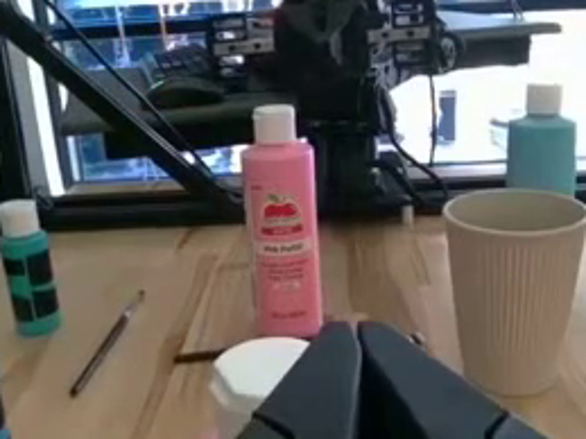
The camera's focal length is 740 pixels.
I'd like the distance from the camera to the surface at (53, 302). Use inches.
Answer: around 22.1 in
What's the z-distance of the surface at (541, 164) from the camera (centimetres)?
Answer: around 51.8 cm
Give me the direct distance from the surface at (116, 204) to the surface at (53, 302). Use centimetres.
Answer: around 27.4 cm
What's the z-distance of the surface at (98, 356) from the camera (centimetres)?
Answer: around 51.0 cm
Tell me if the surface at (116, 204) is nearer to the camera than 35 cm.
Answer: no
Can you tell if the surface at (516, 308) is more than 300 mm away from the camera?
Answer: yes
